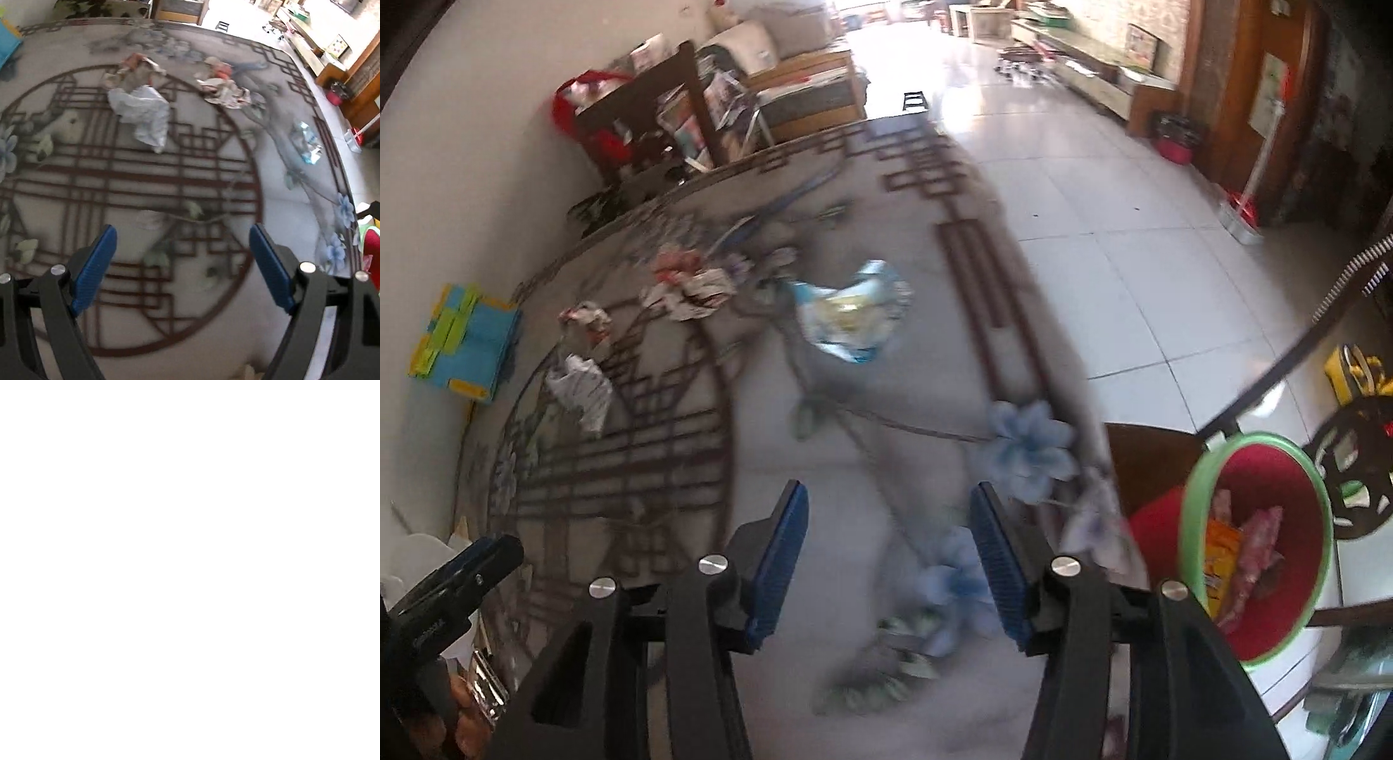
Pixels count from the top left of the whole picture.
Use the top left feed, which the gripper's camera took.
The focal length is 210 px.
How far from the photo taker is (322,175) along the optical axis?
1.054 feet

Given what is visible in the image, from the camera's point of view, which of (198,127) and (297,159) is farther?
(297,159)

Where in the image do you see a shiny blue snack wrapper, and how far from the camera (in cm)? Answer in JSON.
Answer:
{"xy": [307, 142], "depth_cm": 32.4}

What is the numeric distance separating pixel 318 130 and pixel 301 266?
0.400 metres

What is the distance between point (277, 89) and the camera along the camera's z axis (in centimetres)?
38.6

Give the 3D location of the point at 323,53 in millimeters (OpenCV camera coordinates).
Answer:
(1745, -1691, 1810)

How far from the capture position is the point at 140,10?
1.581ft

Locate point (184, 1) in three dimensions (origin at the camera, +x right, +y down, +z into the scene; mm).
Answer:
(-36, -1751, 1342)

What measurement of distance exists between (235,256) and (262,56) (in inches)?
19.15

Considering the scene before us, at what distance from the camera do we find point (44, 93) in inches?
10.02

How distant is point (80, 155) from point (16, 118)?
0.151 meters

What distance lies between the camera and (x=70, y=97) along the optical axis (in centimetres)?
26.3

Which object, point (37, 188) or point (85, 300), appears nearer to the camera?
point (85, 300)

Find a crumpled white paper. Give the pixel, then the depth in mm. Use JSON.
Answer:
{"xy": [145, 112], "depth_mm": 220}

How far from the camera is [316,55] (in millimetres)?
1901

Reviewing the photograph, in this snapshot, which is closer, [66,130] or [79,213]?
[79,213]

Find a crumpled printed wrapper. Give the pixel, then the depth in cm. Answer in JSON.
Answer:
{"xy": [135, 68], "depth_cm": 23.3}

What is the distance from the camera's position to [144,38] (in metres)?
0.361

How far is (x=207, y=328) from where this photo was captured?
0.643 feet

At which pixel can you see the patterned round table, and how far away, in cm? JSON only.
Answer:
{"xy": [125, 324], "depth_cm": 17.9}

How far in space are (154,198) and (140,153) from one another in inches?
2.44
